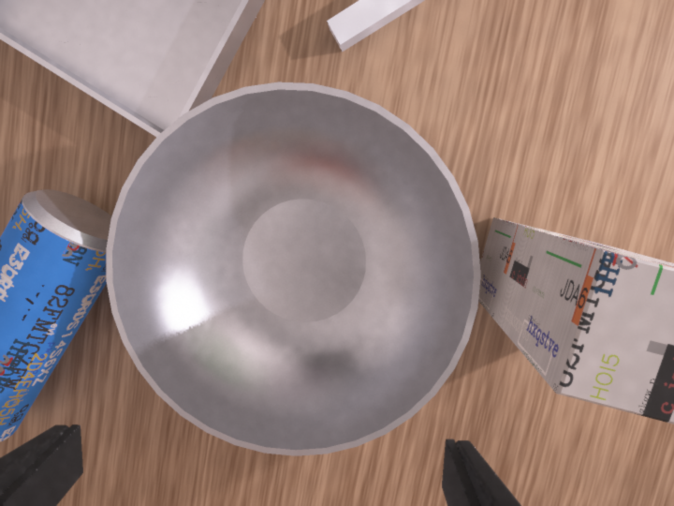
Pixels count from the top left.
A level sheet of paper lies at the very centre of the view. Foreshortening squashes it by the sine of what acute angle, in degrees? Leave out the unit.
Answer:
81
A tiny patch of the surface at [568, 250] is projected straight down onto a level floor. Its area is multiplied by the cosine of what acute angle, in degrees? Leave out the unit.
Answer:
90
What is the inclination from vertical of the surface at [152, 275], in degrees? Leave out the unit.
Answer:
35
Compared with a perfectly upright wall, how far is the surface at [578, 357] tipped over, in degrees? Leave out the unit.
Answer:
90
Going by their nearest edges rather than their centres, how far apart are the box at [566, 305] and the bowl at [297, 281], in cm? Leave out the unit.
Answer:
0.7
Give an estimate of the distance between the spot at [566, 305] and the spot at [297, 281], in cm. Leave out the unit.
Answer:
15.5
